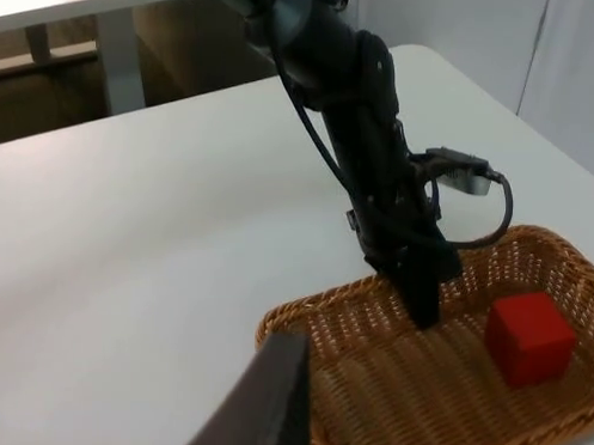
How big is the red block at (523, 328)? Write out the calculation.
True size ~ 7.6 cm
Endpoints: (505, 298), (552, 378)
Size in pixels = sqrt((552 - 505)**2 + (378 - 298)**2) = 93 px
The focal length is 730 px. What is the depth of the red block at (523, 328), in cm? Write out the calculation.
Distance = focal length * true size / size in pixels = 730 * 7.6 / 93 = 59.7 cm
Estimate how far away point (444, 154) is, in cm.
64.7
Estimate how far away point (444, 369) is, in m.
0.627
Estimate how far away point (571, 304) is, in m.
0.664
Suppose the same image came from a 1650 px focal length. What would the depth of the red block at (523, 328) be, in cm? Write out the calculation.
Distance = focal length * true size / size in pixels = 1650 * 7.6 / 93 = 134.8 cm
